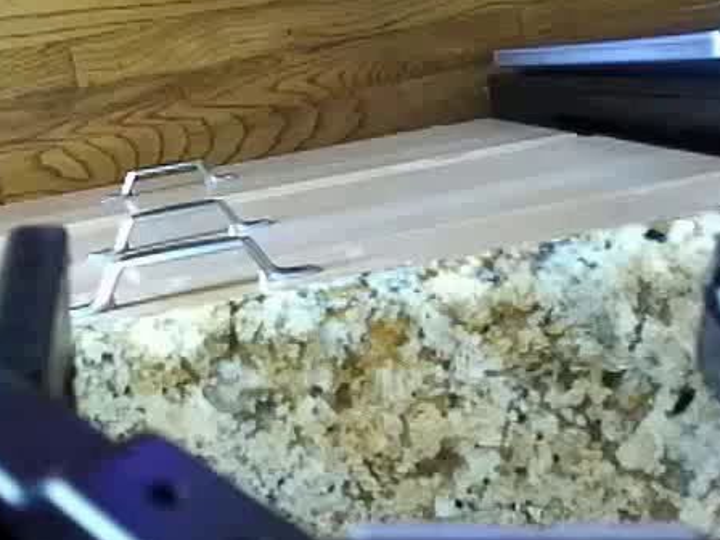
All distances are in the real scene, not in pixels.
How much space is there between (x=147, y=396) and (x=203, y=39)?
1.001 metres

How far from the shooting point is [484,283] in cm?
47.5

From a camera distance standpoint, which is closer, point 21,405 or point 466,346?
point 21,405

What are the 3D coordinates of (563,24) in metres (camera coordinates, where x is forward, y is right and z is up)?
(1.488, 0.245, 0.303)

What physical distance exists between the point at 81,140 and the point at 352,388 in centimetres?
99.4

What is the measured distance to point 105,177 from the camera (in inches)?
55.16

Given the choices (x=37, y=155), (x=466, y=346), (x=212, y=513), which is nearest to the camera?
(x=212, y=513)

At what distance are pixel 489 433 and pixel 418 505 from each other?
0.040m

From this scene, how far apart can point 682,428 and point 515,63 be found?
2.998 feet

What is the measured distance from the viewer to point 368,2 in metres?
1.434

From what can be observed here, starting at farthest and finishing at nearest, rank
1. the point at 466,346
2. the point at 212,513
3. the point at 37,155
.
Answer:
the point at 37,155
the point at 466,346
the point at 212,513

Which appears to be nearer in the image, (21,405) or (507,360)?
(21,405)

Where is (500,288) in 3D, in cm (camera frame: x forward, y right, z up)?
(47.5, 5.3, -0.6)

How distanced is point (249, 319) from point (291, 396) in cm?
3.5

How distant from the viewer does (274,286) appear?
0.476 metres

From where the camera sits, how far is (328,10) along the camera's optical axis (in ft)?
4.676

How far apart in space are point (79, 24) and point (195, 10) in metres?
0.141

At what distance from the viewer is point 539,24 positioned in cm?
148.2

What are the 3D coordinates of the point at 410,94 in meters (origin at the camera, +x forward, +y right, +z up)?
(1.460, 0.059, 0.217)

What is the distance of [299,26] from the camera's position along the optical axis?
1421mm

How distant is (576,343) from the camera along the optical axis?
48.6 cm

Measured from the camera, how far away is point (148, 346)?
45.7cm
